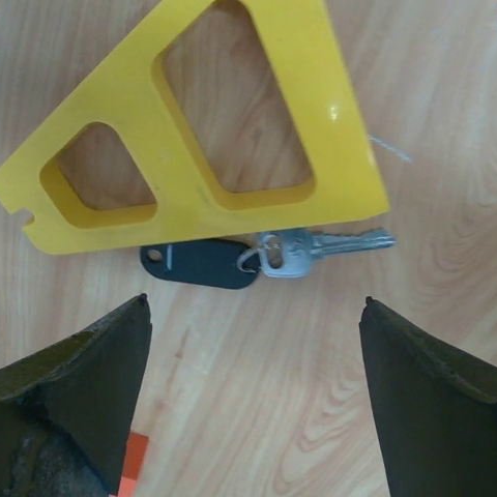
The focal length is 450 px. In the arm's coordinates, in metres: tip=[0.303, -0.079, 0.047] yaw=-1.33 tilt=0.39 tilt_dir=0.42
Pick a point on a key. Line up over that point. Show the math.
Key: at (292, 249)
Spot straight below the gripper: (262, 254)
Gap right in the picture: about 0.012 m
Gap up in the picture: about 0.002 m
Picture right, in the arm's axes = (cos(yaw), sin(yaw)) = (cos(-1.33), sin(-1.33)) = (0.238, -0.971)
Picture up, in the arm's axes = (-sin(yaw), cos(yaw)) = (0.971, 0.238)
Move = gap right * picture right + gap up * picture up = 0.012 * (0.238, -0.971) + 0.002 * (0.971, 0.238) = (0.005, -0.011) m
Target = tip + move = (0.303, -0.079) + (0.005, -0.011) = (0.308, -0.090) m
Length of the move = sqrt(0.005^2 + (-0.011)^2) = 0.012 m
Already lined up (within 0.02 m)? 0.012 < 0.02, so yes
